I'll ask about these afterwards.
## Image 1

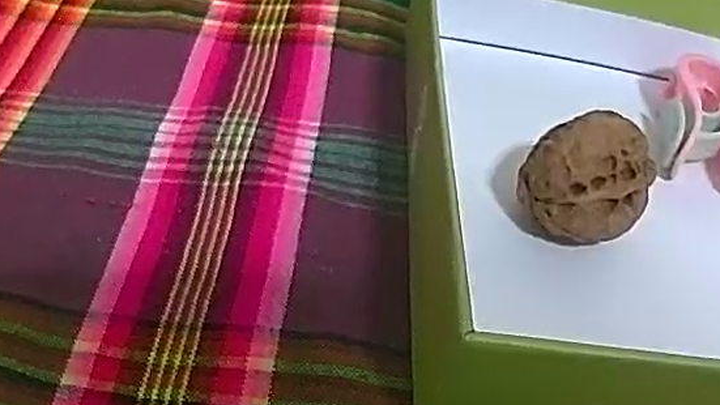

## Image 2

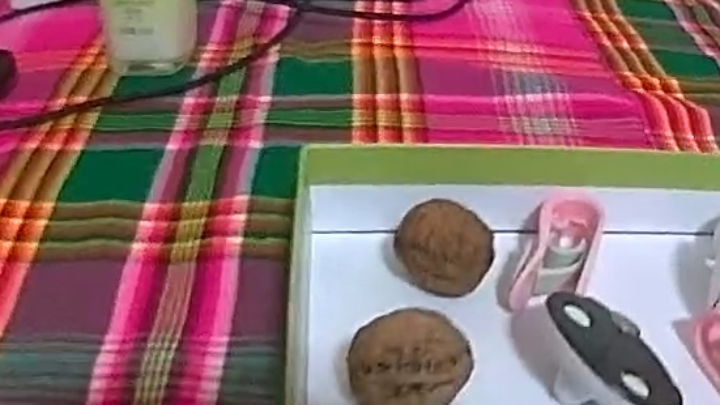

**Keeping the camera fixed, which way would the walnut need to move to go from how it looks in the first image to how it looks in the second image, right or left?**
left

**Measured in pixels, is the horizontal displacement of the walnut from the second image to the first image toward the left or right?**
right

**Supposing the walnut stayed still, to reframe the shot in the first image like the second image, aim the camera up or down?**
up

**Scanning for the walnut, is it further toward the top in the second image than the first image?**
no

